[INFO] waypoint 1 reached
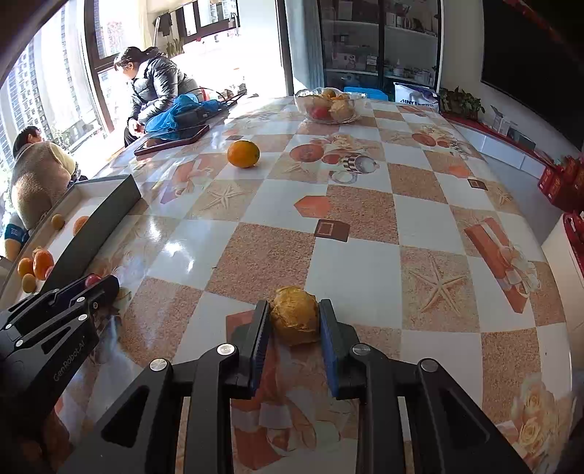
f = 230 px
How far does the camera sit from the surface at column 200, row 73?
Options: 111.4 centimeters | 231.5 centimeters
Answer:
111.4 centimeters
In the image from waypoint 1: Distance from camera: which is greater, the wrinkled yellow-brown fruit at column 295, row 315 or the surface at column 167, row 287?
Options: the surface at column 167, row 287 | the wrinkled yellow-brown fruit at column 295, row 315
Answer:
the surface at column 167, row 287
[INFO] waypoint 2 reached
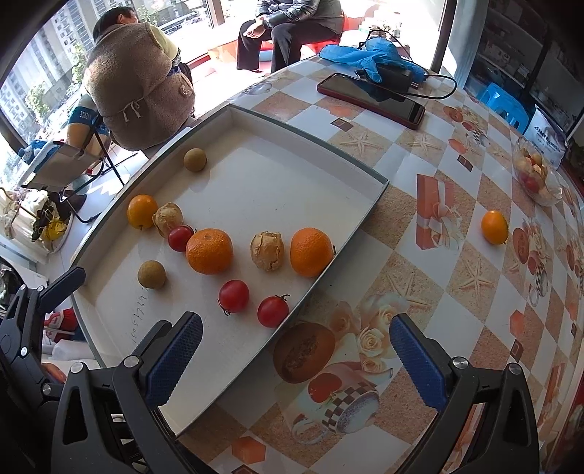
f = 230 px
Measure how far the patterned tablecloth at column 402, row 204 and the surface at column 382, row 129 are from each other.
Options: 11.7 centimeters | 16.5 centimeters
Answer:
11.7 centimeters
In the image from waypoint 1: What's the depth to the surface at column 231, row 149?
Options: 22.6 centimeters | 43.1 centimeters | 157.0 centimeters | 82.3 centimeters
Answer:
22.6 centimeters
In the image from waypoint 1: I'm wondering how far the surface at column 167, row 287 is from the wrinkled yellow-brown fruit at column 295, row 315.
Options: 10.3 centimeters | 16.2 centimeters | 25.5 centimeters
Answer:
10.3 centimeters
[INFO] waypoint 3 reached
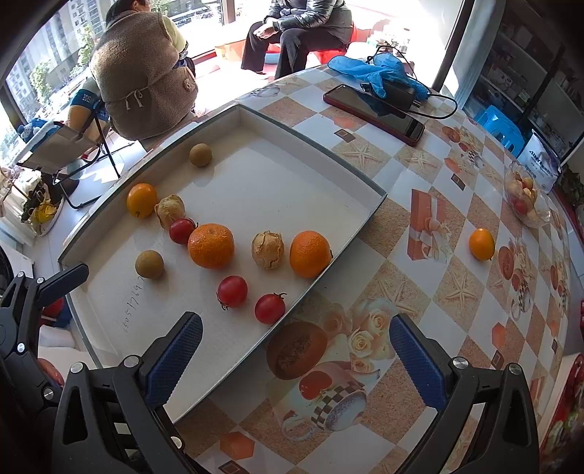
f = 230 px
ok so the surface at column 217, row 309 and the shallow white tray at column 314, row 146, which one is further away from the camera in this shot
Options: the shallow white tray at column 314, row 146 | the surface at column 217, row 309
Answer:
the shallow white tray at column 314, row 146
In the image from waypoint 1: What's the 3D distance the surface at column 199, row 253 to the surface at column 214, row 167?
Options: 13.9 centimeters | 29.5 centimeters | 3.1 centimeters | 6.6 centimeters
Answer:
13.9 centimeters
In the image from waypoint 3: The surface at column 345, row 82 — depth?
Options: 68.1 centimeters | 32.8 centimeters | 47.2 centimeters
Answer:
32.8 centimeters
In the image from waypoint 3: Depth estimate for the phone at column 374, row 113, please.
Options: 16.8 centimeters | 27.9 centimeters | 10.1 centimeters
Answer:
27.9 centimeters
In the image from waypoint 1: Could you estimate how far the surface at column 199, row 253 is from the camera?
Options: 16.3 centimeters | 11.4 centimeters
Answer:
16.3 centimeters
